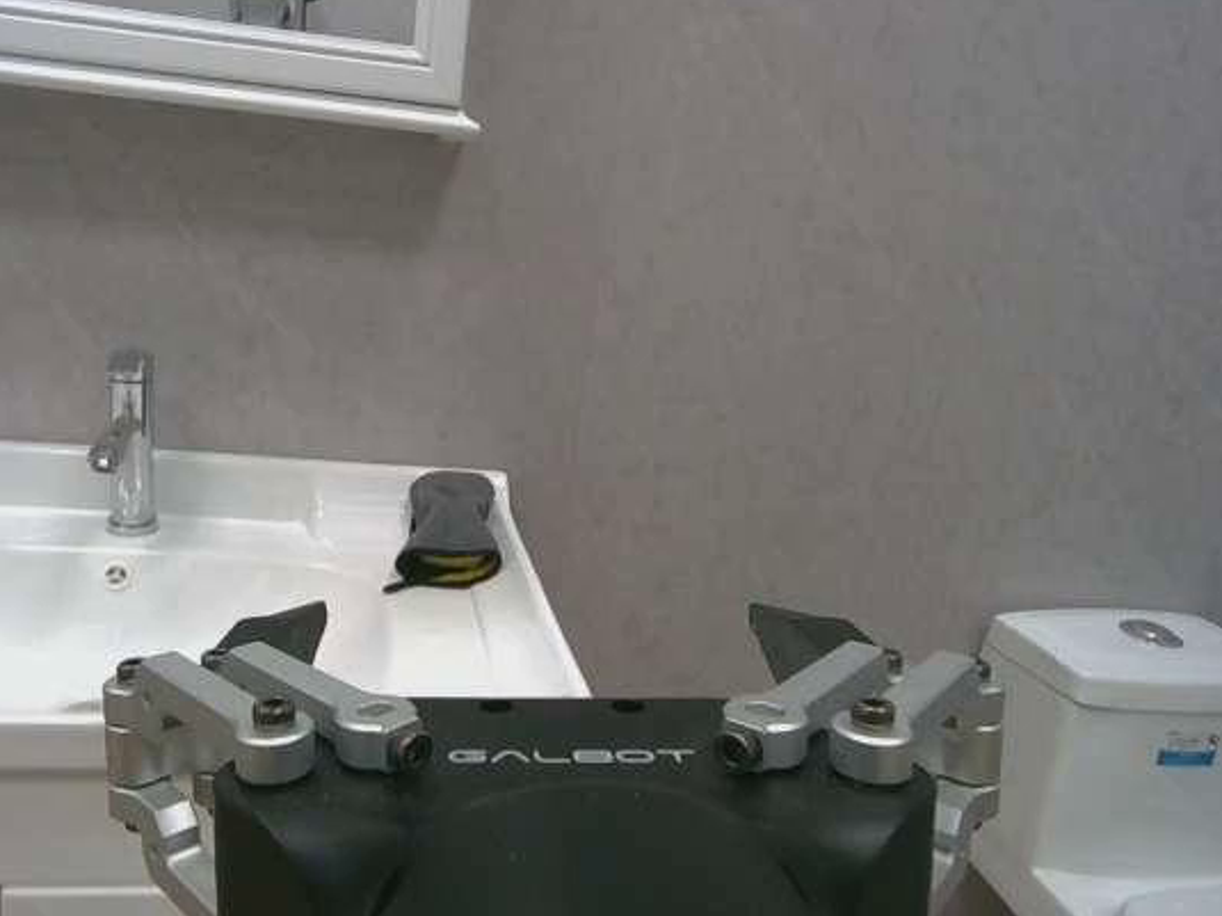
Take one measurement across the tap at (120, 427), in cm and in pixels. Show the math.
Physical size: about 16.8 cm
Endpoints: (120, 350), (122, 533)
Size in the image = sqrt((122 - 120)^2 + (533 - 350)^2) = 183 px
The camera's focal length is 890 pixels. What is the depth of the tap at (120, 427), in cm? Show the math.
Distance = focal length * physical size / size in the image = 890 * 16.8 / 183 = 81.7 cm
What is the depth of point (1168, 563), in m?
1.01
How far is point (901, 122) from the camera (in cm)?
84.6
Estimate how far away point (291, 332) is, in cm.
81.7
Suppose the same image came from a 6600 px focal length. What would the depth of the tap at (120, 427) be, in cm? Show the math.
Distance = focal length * physical size / size in the image = 6600 * 16.8 / 183 = 605.9 cm
